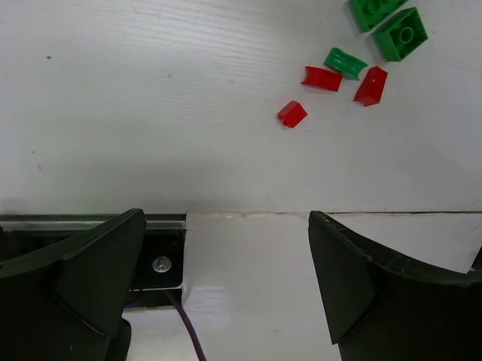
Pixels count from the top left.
Prompt: Would someone who claims the red sloped lego at pixel (325,79) lies left of the image centre be mistaken?
Response: Yes.

Prompt: Suppose the red sloped lego at pixel (325,79) moved straight down the image without any sideways drift. Would it end up in the right half of the frame?
Response: Yes.

